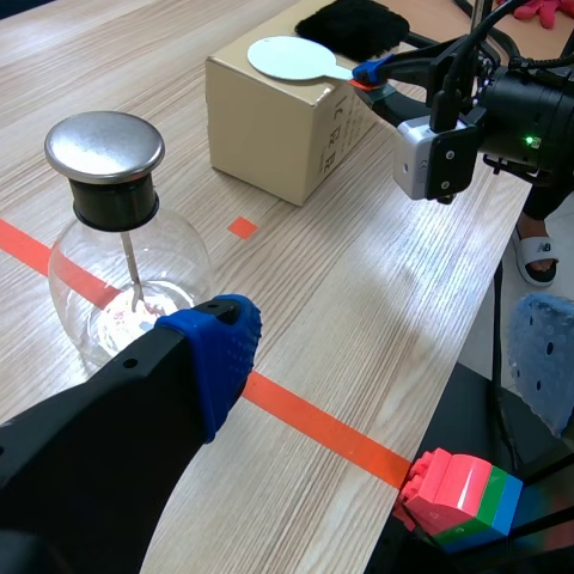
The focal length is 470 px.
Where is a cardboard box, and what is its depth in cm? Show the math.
Pixel: (280, 134)
Endpoints: (209, 138), (347, 84)
Apparent size = sqrt((347 - 209)**2 + (138 - 84)**2) = 148 px
Real size ~ 12.7 cm
Depth = focal length * real size / apparent size = 470 * 12.7 / 148 = 40.3 cm
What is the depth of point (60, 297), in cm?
24.9
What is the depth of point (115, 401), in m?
0.079
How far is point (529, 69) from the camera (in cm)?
28.0
